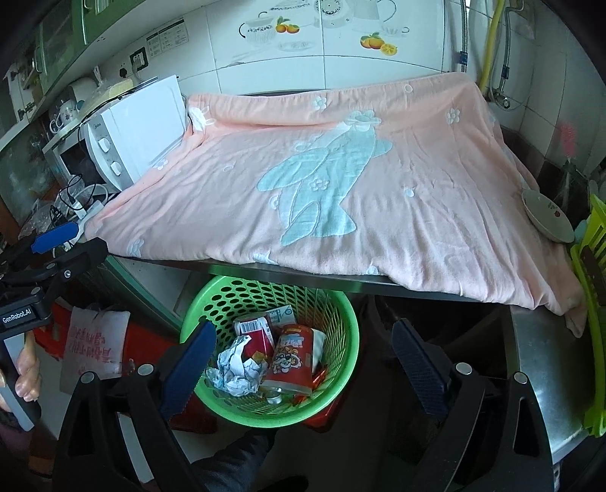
Input: Looking at this photo, what's the depth of the counter at pixel [288, 273]? Reply in plain English.
Output: The depth of the counter at pixel [288, 273] is 30.7 centimeters.
Input: For this image, determine the depth of the pink blanket at pixel [398, 182]. Reply in plain English.
Output: The pink blanket at pixel [398, 182] is at a depth of 41.0 centimeters.
Input: Would the green basket at pixel [343, 363] be more than 60 centimeters from the camera in this shot? Reply YES or NO.
Output: NO
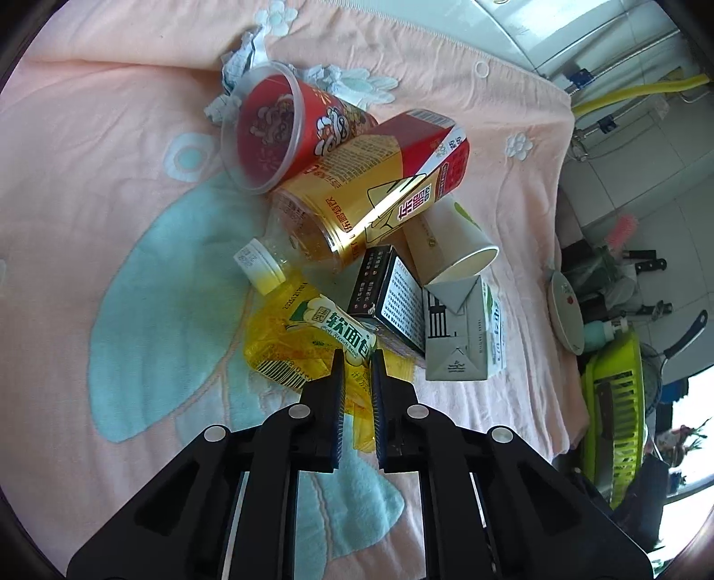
Input: Looking at this photo, what's the depth of the paper cup at pixel [451, 241]? Reply in plain English.
Output: The depth of the paper cup at pixel [451, 241] is 20.4 centimeters.
Input: For this image, determine the depth of the red-and-gold drink carton at pixel [379, 179]. Reply in plain English.
Output: The red-and-gold drink carton at pixel [379, 179] is at a depth of 14.5 centimeters.
Input: Would pixel [288, 458] be more than 3.9 centimeters from the camera in this shot? Reply YES or NO.
Output: YES
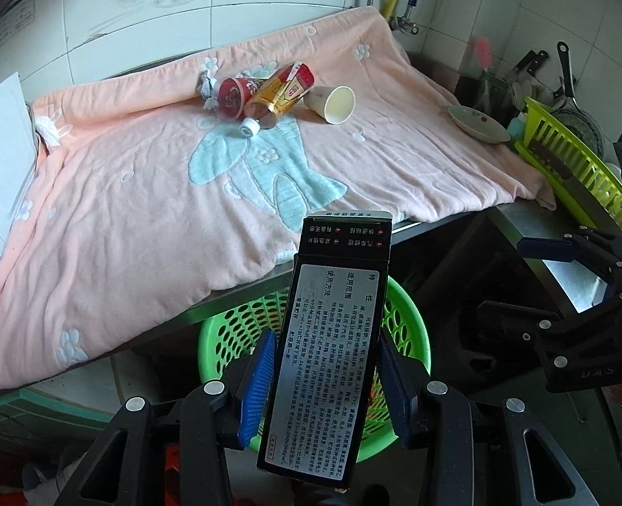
Input: Looking at this photo, what's the depth of the red cup at pixel [232, 95]? Reply in plain English.
Output: The depth of the red cup at pixel [232, 95] is 43.3 centimeters.
Input: For this image, determine the depth of the black box at pixel [323, 356]. Reply in plain English.
Output: The black box at pixel [323, 356] is at a depth of 10.8 centimeters.
Input: Would the white paper cup at pixel [334, 103] be more than 80 centimeters from the camera in this shot? Reply YES or NO.
Output: NO
